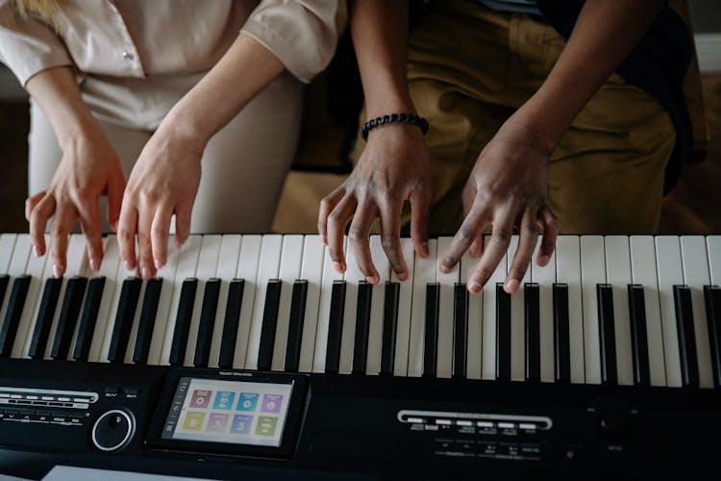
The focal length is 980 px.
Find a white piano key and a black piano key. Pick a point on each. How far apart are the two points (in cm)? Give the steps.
White piano key: pixel (667, 301), depth ~ 89.0 cm
Black piano key: pixel (638, 335), depth ~ 87.7 cm
Offset in the image plane ~ 4.2 cm
Depth offset = 89.0 - 87.7 = 1.3 cm
Distance = sqrt(offset in the image plane**2 + depth offset**2) = sqrt(4.2**2 + 1.3**2) = 4.4 cm
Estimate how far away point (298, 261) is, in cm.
96.5
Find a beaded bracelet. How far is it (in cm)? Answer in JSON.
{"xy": [394, 119], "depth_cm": 101.8}
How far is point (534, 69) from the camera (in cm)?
110.7
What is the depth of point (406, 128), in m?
1.018
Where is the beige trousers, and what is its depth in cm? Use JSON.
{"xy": [224, 159], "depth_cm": 113.5}
